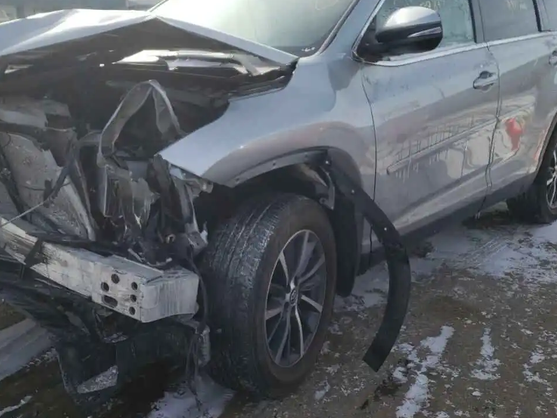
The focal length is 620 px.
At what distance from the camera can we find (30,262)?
7.63 ft

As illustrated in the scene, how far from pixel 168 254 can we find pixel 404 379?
53.6 inches

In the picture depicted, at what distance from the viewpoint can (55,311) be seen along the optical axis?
2.44 meters

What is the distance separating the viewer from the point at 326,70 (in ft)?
8.96

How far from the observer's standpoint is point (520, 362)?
3.14 metres

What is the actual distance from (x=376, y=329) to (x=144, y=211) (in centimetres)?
173

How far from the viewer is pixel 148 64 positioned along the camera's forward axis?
8.71 ft

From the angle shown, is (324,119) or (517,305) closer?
(324,119)

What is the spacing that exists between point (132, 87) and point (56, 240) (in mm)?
665

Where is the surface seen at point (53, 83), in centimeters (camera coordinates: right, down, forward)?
(-99, -55, 267)

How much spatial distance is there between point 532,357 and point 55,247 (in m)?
2.38

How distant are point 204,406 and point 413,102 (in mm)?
1756

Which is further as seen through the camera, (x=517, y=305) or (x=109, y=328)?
(x=517, y=305)

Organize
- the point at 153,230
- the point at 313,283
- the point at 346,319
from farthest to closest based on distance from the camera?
the point at 346,319 → the point at 313,283 → the point at 153,230

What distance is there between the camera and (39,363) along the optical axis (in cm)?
297

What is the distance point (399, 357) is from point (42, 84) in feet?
6.99

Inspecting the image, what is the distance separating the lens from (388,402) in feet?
9.05

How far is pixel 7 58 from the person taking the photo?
7.16 feet

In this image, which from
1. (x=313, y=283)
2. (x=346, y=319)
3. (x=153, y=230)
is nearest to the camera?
(x=153, y=230)

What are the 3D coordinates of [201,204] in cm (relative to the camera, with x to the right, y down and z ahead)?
(-31, -2, 252)

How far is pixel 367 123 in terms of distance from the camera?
2828 millimetres

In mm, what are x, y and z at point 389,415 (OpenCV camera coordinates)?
(471, 880, 2667)

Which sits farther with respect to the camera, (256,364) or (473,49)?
(473,49)
